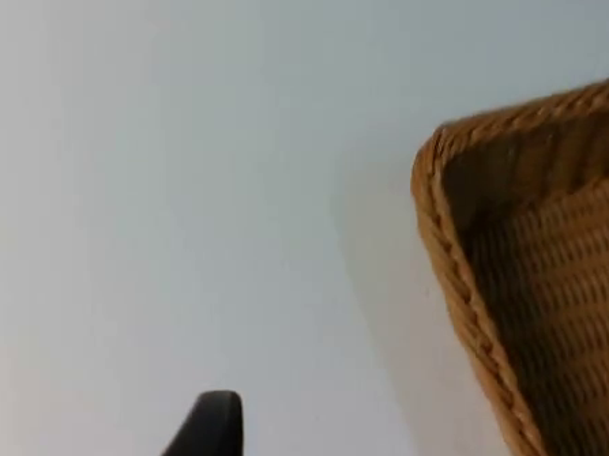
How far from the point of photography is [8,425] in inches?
16.13

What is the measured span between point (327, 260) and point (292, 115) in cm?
9.6

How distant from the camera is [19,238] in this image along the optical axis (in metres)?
0.449

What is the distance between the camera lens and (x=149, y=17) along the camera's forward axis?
1.701 ft

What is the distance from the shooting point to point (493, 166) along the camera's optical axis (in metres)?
0.450

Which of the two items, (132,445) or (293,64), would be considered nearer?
(132,445)

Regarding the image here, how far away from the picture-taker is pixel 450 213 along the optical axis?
0.416m

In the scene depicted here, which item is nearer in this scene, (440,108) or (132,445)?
(132,445)

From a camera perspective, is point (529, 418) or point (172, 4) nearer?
point (529, 418)

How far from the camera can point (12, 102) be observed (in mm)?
482

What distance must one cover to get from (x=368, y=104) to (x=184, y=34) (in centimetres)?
12.2

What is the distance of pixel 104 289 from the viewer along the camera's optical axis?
444 mm

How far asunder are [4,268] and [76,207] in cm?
5.0

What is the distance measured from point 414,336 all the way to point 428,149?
0.102 meters

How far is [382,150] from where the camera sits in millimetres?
499

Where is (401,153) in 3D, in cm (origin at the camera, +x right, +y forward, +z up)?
(5.8, 50.0, 4.5)

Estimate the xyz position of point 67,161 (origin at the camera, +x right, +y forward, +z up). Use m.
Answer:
(-0.135, 0.472, 0.038)

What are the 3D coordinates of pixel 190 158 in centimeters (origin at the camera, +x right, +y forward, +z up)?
(-6.6, 48.2, 4.0)

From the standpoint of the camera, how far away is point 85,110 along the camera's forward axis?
1.593ft

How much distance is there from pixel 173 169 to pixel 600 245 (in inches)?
9.73

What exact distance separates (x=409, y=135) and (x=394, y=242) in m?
0.073
